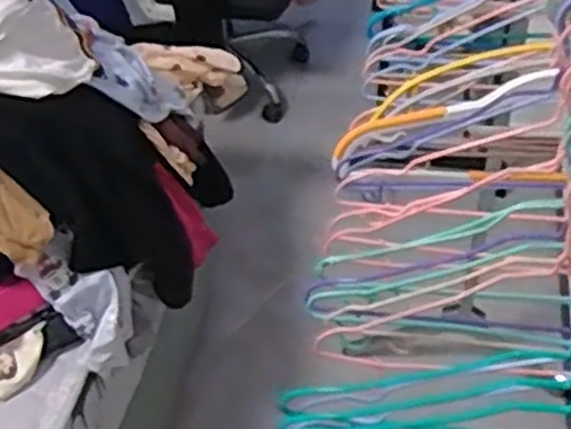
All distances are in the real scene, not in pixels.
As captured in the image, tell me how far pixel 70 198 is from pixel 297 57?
153.6cm

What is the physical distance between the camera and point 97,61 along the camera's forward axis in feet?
4.323

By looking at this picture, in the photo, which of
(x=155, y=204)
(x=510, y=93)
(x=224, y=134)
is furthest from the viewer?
(x=224, y=134)

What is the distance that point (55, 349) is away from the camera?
1.178 m

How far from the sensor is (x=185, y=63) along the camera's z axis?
1574 millimetres

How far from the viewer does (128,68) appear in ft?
4.525

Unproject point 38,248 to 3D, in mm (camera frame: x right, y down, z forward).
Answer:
(-339, 47, 1092)

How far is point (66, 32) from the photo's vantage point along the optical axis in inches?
49.05

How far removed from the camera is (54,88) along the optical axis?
113.8 cm

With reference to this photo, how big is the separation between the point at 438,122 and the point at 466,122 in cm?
2.6

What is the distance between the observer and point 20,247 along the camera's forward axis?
3.546 feet

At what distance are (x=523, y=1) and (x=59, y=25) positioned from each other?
2.333 feet

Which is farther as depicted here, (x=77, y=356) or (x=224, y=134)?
(x=224, y=134)

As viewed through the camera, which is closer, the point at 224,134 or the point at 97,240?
the point at 97,240

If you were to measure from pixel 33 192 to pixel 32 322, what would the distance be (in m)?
0.195

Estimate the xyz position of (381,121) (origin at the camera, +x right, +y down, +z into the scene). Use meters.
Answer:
(0.095, -0.091, 0.796)

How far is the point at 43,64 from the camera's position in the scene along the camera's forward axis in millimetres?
1129

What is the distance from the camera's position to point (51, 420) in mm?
1115

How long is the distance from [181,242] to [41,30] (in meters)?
0.378

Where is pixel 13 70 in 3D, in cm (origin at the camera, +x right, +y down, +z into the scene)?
(-36.8, -19.4, 108.9)

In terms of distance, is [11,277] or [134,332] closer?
[11,277]

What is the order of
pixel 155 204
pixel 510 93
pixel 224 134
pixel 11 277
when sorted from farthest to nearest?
pixel 224 134 > pixel 155 204 > pixel 11 277 > pixel 510 93

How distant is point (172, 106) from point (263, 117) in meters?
0.985
